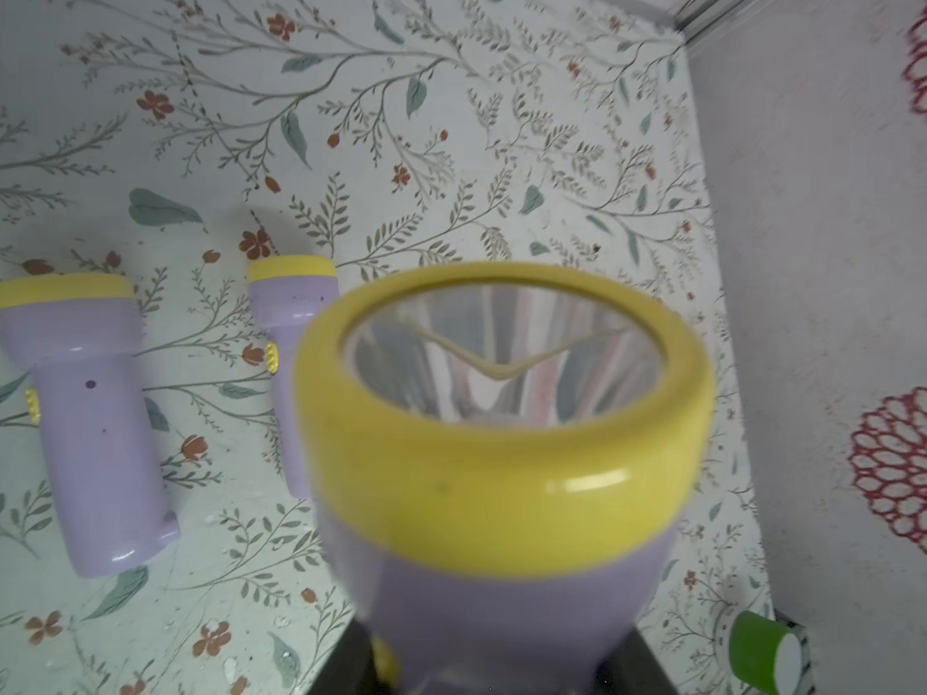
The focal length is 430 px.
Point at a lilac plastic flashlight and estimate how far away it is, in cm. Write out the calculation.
Pixel: (66, 318)
Opposite edges: (56, 275), (136, 565)
Span in the image = √((136 - 56)² + (565 - 275)²) = 301 px
Physical span ≈ 12.0 cm
Depth = focal length × physical span / span in the image = 430 × 12.0 / 301 = 17.1 cm
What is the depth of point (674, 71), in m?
0.49
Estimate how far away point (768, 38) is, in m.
0.50
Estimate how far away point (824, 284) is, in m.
0.49
